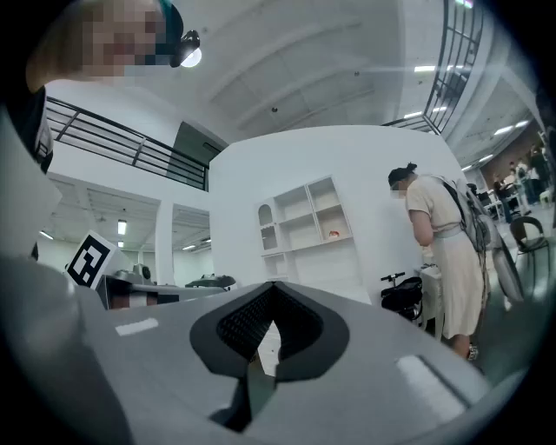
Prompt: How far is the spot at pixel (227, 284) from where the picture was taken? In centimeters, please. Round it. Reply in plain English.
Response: Maybe 156 centimetres.

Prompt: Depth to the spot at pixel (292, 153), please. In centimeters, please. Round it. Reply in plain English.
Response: It's about 175 centimetres away.

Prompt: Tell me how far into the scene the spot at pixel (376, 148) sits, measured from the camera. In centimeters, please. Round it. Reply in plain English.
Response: Roughly 123 centimetres from the viewpoint.

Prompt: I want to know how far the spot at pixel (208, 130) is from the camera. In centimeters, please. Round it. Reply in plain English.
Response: Roughly 326 centimetres from the viewpoint.

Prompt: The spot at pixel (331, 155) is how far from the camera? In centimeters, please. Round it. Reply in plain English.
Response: Depth: 148 centimetres.

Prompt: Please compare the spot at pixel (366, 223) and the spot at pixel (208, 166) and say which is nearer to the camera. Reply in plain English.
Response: The spot at pixel (366, 223), I think.

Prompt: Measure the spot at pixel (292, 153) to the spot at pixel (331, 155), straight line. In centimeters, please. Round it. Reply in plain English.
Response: It comes to 55 centimetres.

